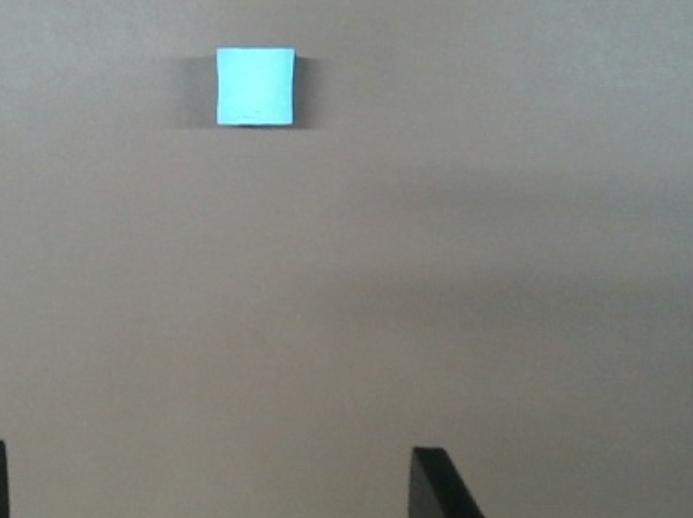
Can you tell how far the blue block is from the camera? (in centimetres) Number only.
53.6

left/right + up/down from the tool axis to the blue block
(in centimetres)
right by 1.3 and up by 14.9

